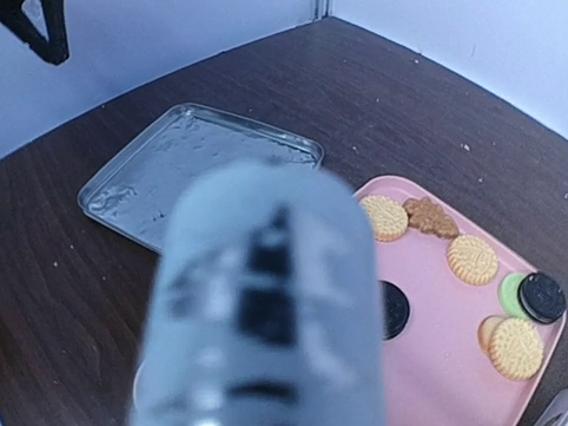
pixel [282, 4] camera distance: 657 mm
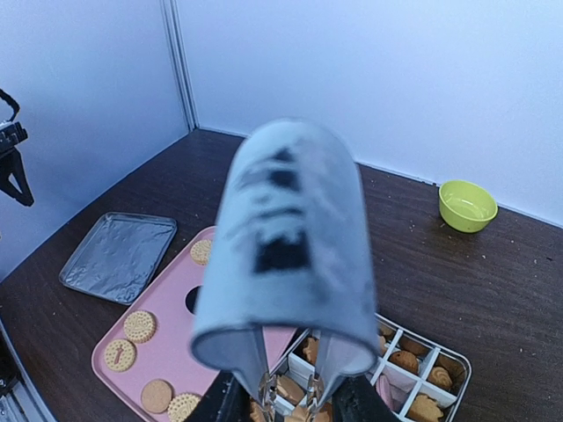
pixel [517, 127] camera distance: 424 mm
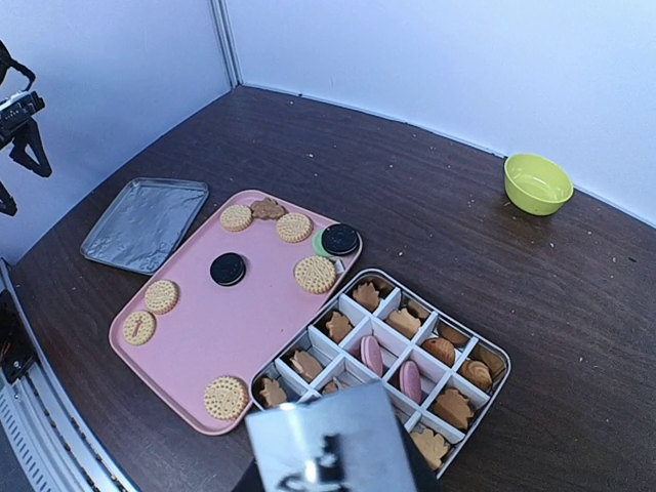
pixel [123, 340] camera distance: 374 mm
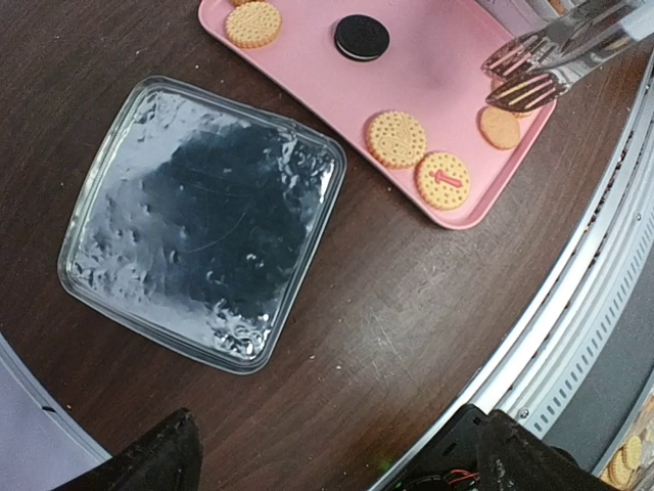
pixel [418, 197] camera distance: 260 mm
